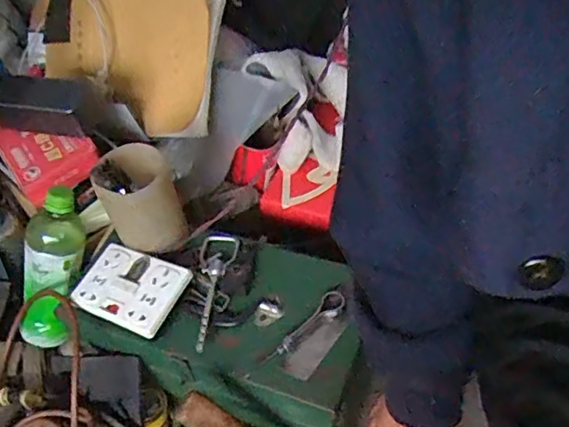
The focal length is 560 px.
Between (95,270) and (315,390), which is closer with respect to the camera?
(315,390)

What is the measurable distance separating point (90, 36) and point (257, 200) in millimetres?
322

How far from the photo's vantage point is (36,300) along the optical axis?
64.8 centimetres

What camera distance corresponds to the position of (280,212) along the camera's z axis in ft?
2.438

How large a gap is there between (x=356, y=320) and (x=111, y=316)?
0.255 metres

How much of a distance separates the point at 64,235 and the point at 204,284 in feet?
0.579

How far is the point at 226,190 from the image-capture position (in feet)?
2.502

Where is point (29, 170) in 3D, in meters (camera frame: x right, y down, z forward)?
(-0.298, -0.050, 0.648)

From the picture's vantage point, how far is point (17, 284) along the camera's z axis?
737mm

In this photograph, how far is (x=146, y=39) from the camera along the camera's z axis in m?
0.733

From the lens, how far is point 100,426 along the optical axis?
58.5 centimetres

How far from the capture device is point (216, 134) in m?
0.753

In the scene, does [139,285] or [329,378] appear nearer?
[329,378]

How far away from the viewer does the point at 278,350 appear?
21.63 inches

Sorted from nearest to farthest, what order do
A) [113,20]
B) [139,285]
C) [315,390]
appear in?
[315,390] → [139,285] → [113,20]

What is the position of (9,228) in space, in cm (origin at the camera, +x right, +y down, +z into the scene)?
(-36.8, 2.0, 74.1)

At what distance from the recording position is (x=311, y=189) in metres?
0.765

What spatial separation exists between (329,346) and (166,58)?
1.421 ft

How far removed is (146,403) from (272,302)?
0.652 feet

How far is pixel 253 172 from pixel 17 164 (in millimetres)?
291

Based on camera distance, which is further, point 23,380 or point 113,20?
point 113,20

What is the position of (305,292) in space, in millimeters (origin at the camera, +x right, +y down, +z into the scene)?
(23, 86, 604)

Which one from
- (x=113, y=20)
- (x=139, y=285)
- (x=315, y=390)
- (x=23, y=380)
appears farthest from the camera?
(x=113, y=20)
